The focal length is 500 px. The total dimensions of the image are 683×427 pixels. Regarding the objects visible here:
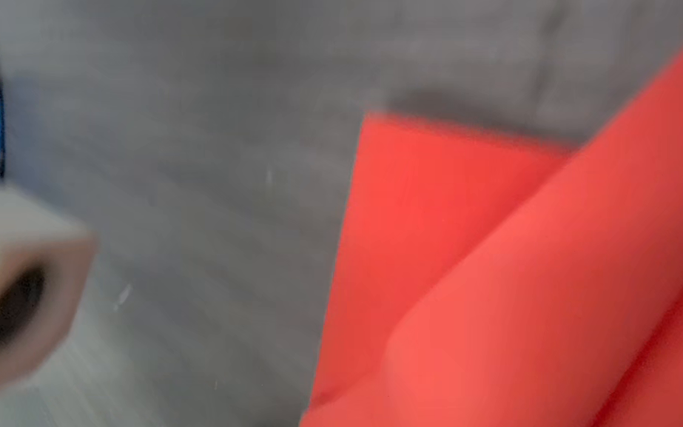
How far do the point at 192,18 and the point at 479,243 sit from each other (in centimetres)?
13.3

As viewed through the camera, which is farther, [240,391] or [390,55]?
[240,391]

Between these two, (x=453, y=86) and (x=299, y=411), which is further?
(x=299, y=411)

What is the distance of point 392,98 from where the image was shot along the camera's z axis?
105 mm

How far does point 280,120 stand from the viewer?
0.135 metres

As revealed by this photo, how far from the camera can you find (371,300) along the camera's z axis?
10.0cm

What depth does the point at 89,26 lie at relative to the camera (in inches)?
10.22

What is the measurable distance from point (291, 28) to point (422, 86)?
4.9 centimetres

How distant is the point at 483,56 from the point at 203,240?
0.340ft

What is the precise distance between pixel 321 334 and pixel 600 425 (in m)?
0.066

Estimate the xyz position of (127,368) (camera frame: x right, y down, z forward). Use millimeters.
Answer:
(-85, 60, 203)

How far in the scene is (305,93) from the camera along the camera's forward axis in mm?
128

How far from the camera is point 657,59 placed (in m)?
0.068

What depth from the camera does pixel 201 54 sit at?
170mm

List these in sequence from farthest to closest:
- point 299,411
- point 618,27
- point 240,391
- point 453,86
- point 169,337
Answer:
point 169,337 → point 240,391 → point 299,411 → point 453,86 → point 618,27

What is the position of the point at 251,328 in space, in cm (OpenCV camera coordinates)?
(-2.5, 3.1, 13.7)

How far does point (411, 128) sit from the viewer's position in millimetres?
94

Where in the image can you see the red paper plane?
(553,351)
